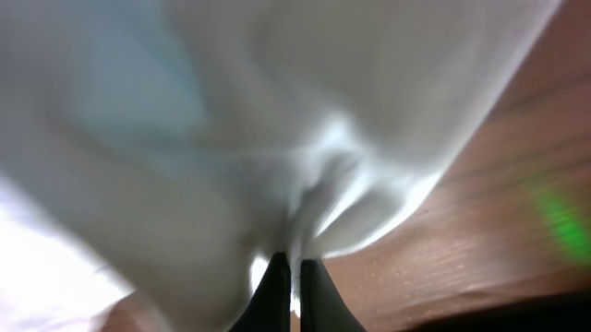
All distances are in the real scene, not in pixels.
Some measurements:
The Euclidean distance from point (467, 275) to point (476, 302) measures 3.2 cm.
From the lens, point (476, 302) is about 14.1 cm away.
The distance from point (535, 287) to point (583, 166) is 8.1 cm.
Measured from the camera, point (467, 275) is 12.2 cm away.
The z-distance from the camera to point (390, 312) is 14.6 cm.
